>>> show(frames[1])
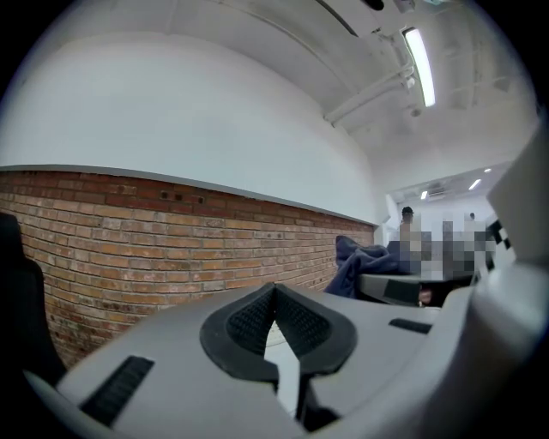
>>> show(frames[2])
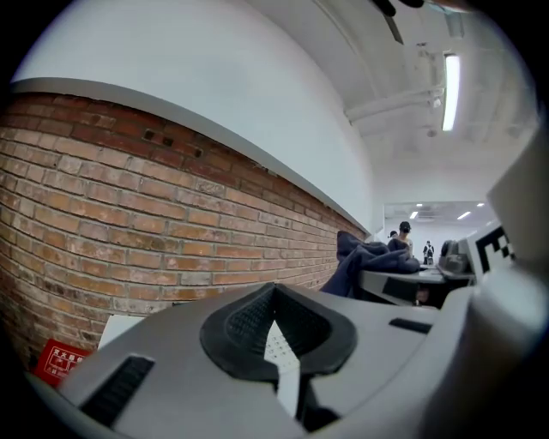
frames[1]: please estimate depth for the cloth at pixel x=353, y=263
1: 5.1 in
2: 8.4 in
1
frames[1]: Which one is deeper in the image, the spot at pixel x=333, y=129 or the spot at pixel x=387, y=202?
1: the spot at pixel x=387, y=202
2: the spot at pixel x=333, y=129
1
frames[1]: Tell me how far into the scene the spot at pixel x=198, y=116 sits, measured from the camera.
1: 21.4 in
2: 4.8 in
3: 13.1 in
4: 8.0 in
1
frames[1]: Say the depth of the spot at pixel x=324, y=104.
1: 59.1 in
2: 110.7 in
1
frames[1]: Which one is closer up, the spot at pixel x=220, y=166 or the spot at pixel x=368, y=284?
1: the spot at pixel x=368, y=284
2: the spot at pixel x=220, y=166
1
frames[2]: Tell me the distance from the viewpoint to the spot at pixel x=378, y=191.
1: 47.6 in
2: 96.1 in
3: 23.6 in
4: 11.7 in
2
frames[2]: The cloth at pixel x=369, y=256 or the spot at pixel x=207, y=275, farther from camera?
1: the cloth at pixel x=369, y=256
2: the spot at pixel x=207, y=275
2
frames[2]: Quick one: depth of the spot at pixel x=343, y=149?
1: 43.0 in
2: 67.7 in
1
